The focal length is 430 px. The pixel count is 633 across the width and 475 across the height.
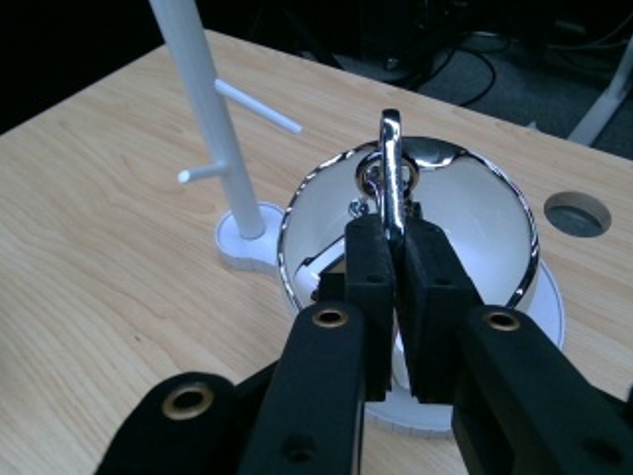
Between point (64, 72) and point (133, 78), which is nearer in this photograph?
point (133, 78)

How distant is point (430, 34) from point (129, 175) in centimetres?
149.7

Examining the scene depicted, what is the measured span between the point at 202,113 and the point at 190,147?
0.197 m

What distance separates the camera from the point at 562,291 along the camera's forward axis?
27.8cm

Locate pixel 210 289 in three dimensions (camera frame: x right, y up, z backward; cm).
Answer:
(-7.7, -3.9, -32.4)

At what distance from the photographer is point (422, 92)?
1.557 metres

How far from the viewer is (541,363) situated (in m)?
0.059

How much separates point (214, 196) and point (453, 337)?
33.6 centimetres

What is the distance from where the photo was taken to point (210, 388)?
0.205 ft

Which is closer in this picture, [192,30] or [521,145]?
[192,30]

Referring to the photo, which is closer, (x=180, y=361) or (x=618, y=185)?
(x=180, y=361)

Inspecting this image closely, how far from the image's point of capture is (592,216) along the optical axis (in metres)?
0.328

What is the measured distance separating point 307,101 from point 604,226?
0.309m

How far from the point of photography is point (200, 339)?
0.298m

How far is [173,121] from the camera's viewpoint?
47.2 cm

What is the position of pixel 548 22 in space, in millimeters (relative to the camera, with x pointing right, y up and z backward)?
(841, 778, -1477)

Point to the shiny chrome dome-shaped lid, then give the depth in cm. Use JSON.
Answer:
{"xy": [481, 226], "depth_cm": 24.4}

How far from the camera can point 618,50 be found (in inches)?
59.53
